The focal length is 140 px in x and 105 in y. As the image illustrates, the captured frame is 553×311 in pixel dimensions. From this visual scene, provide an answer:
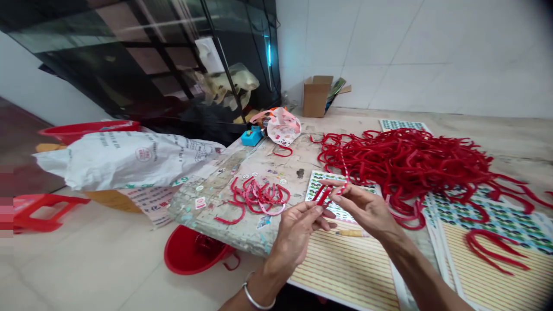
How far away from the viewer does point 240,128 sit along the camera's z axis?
3.304ft

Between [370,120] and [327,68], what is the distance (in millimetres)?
525

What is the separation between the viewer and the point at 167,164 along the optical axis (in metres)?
0.752

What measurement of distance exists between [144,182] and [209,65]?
29.82 inches

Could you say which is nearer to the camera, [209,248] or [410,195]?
[410,195]

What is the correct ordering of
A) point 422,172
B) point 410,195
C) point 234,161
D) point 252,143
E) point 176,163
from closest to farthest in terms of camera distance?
point 422,172, point 410,195, point 234,161, point 252,143, point 176,163

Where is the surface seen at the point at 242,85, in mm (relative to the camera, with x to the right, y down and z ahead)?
(-181, -448, 661)

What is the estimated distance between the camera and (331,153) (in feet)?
1.856

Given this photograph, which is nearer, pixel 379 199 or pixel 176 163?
pixel 379 199

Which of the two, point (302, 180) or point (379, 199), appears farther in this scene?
point (302, 180)

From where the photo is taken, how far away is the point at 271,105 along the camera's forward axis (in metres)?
1.008

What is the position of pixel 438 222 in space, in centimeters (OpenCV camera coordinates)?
(42.6, 24.4, 36.3)

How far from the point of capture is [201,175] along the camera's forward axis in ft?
1.809

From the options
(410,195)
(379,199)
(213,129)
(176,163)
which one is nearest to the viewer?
(379,199)

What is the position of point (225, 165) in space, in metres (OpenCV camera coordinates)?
(-0.239, 0.064, 0.594)

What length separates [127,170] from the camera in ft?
1.971

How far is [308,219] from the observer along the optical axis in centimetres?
21.8

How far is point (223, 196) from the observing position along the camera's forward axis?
18.22 inches

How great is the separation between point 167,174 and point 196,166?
14.9cm

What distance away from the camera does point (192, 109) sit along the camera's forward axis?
1117 millimetres

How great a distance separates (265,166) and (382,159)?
1.404 feet

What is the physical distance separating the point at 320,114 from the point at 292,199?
75.5cm

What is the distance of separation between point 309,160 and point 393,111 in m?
0.879
